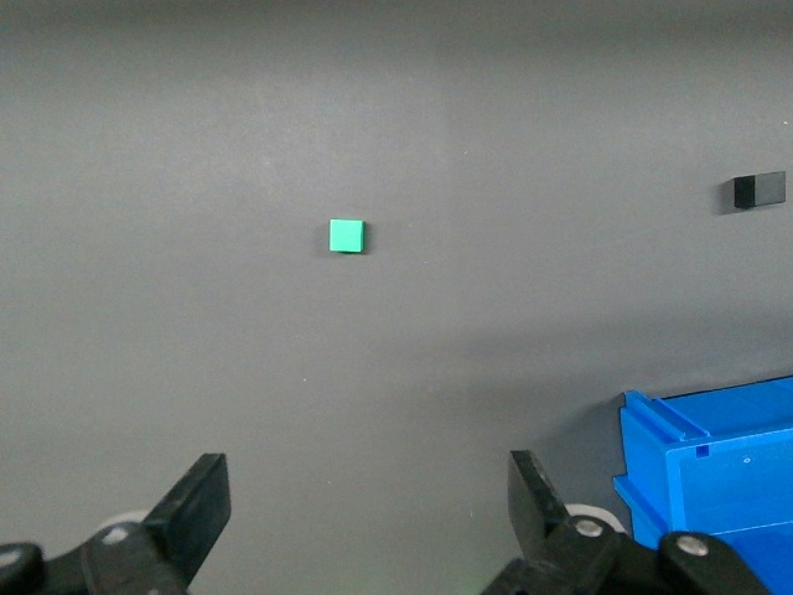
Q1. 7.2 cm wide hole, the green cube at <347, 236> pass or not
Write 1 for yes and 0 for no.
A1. 1

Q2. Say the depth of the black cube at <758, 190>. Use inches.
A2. 22 in.

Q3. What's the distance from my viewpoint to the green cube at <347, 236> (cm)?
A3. 56 cm.

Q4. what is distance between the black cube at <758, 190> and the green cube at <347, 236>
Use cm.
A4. 49 cm.

